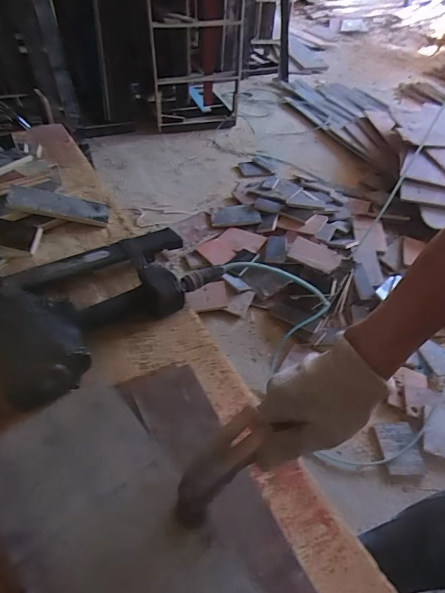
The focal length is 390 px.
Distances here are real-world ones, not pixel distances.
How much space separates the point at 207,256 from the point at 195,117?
1319 millimetres

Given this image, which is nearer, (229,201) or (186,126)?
(229,201)

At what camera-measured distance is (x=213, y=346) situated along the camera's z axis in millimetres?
552

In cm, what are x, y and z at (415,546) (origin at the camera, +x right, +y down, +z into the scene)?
(30.2, 39.1, 59.8)

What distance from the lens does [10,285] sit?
0.535 metres

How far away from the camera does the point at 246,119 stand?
257.6 cm

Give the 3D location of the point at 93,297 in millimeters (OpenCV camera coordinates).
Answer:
(-200, 2, 600)

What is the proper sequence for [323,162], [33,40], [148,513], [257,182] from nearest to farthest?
[148,513] → [33,40] → [257,182] → [323,162]

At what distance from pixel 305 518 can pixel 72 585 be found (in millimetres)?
232

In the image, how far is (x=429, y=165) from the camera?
6.108 feet

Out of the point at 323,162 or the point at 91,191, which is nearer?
the point at 91,191

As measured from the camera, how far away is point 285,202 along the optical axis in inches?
74.83

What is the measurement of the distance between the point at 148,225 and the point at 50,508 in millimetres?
1526

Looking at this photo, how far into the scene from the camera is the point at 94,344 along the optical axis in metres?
0.504

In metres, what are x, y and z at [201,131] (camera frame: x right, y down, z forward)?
(-0.135, -1.030, 2.432)

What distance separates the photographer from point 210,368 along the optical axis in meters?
0.531

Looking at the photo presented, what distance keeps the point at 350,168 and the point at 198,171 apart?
88.6 centimetres

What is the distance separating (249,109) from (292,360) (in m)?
2.047

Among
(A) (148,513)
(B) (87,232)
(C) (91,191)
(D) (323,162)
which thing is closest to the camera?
(A) (148,513)

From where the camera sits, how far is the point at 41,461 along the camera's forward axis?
37.8 cm

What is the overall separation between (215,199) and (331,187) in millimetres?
628

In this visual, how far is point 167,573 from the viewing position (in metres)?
0.324

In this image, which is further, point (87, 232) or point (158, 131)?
point (158, 131)
